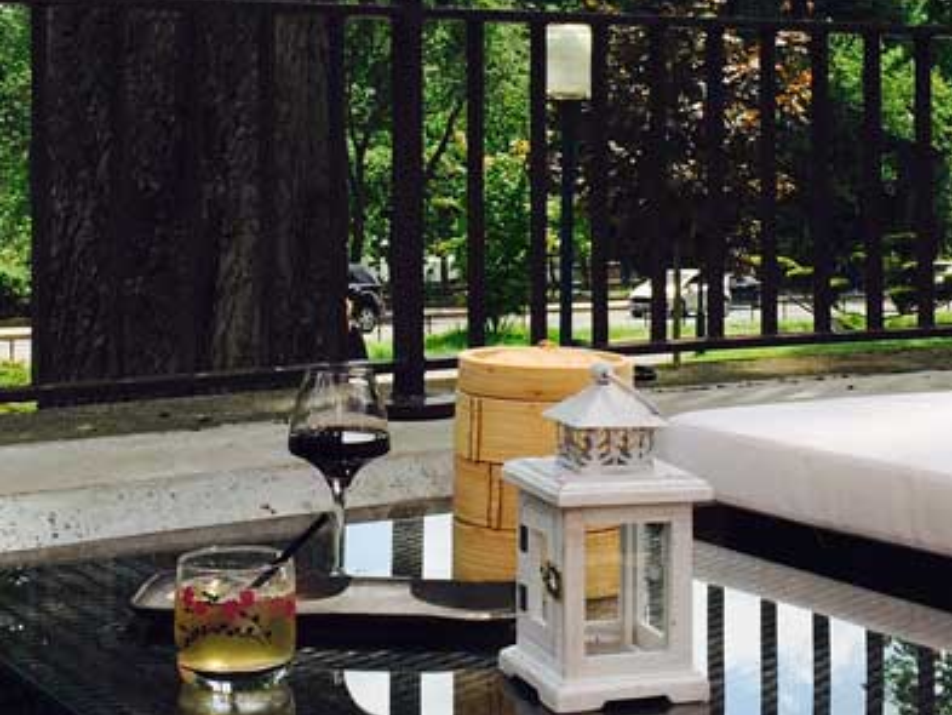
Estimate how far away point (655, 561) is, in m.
1.422
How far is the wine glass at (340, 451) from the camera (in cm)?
164.9
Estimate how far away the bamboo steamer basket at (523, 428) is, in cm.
168.8
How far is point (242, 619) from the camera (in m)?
1.347
